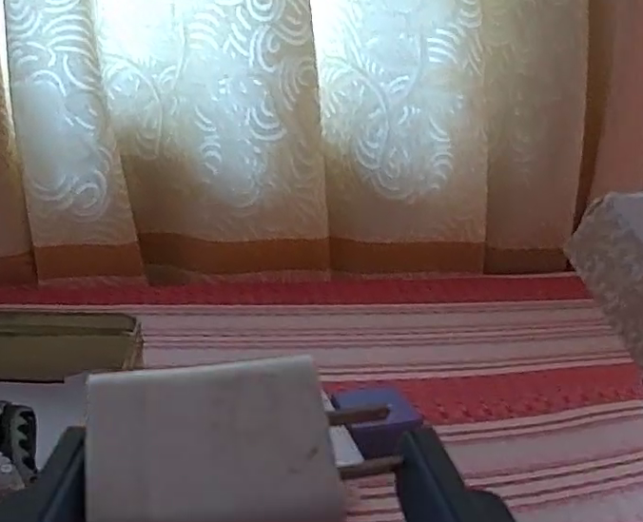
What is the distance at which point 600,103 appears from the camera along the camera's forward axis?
504 mm

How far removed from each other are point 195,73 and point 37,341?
24.6cm

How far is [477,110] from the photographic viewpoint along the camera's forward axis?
47.6 centimetres

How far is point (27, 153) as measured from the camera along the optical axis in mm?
405

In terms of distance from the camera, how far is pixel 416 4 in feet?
1.43

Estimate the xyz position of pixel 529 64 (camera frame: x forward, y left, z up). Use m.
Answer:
(0.492, -0.195, 0.181)

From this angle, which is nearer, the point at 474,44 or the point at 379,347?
the point at 379,347

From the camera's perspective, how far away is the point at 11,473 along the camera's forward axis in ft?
0.54

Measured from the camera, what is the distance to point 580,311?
1.537ft

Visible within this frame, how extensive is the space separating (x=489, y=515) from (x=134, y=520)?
60 mm

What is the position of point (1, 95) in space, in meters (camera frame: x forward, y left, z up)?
(0.390, 0.244, 0.133)

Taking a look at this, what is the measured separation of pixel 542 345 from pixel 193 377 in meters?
0.35

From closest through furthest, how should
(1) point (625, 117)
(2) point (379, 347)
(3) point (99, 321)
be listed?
(3) point (99, 321), (2) point (379, 347), (1) point (625, 117)

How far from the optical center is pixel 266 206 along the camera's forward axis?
47.1 centimetres

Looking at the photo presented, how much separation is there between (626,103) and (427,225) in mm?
241

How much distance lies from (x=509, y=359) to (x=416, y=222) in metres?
0.17

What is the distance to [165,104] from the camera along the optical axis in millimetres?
454

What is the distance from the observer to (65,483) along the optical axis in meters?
0.09

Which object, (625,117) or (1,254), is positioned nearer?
(1,254)

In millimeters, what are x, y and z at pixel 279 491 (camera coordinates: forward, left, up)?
(96, 7, -40)

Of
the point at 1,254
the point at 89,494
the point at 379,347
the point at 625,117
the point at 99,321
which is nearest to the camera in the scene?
the point at 89,494

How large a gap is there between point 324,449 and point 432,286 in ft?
1.37

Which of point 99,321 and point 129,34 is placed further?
point 129,34
